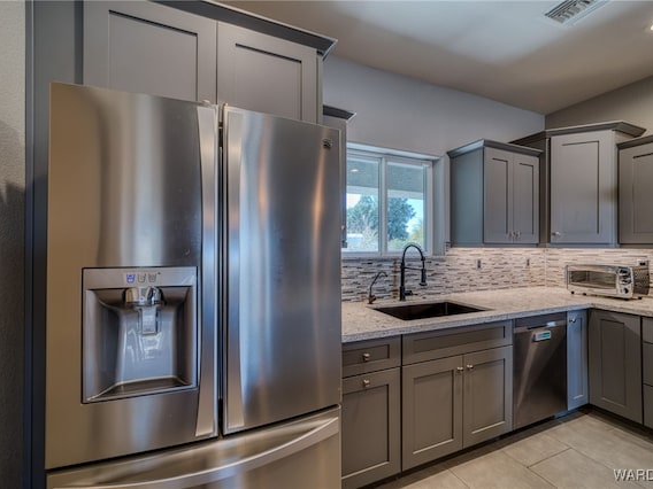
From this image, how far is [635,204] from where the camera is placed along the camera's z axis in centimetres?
258

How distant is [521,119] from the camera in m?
3.24

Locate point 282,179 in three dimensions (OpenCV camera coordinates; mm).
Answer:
(-159, -229, 1074)

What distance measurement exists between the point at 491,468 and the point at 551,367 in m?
0.86

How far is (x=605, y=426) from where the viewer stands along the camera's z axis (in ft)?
7.77

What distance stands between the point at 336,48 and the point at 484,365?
2330 mm

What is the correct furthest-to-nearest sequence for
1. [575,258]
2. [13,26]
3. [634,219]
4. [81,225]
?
[575,258] → [634,219] → [13,26] → [81,225]

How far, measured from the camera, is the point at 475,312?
2057 mm

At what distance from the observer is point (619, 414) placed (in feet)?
7.78

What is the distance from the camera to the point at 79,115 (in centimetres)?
83

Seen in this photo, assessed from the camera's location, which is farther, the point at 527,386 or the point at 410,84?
the point at 410,84

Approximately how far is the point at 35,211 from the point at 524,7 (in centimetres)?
262

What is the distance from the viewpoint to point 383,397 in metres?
1.64

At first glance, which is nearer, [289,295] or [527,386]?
[289,295]

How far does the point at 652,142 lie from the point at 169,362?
11.6 feet

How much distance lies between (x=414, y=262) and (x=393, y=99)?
4.39ft

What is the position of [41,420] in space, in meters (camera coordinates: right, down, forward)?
(-0.94, 0.58, 0.96)

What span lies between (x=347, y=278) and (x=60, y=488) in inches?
70.9

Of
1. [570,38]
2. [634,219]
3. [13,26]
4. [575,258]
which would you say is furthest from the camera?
[575,258]

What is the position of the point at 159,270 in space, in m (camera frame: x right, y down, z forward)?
(-0.51, 0.08, 0.90)

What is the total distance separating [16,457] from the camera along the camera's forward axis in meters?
1.06

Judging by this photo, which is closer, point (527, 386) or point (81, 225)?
point (81, 225)

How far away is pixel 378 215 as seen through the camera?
8.34 ft
